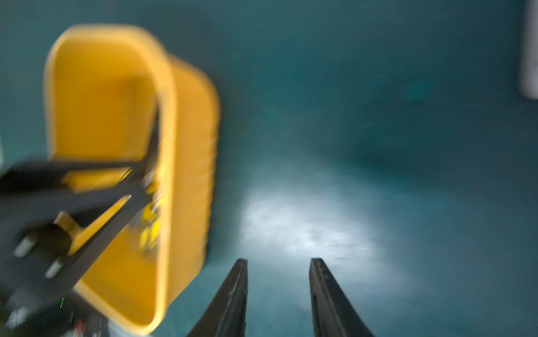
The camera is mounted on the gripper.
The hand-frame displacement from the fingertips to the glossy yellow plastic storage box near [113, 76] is 6.7 inches to the left, 3.1 inches up and 6.2 inches forward.
